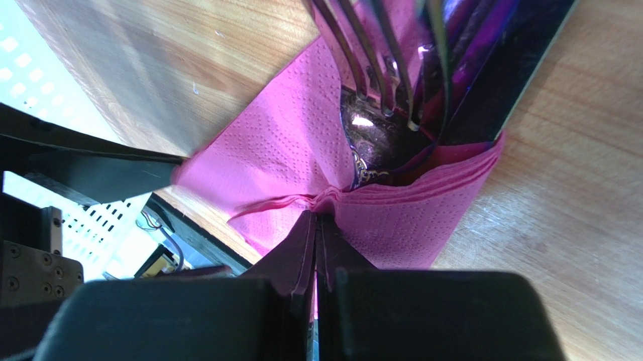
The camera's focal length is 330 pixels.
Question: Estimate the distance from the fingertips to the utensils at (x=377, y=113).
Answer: 0.076 metres.

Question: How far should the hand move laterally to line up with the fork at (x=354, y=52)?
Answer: Right: 0.009 metres.

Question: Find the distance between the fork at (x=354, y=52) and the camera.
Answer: 0.075 metres.

